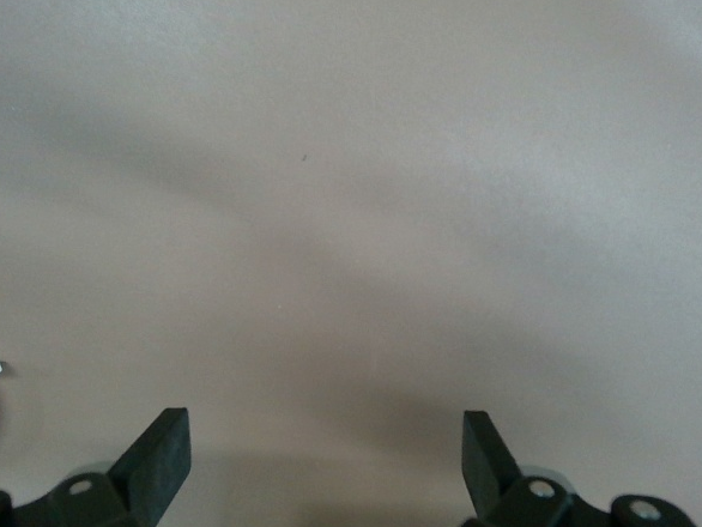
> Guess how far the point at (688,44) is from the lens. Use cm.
About 34.1 cm
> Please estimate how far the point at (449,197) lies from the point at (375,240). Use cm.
About 6.8 cm
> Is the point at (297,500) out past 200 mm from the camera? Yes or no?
Yes
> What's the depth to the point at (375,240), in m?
About 0.374 m
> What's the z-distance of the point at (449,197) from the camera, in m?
About 0.366 m
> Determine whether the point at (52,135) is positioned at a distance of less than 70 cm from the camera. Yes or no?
Yes
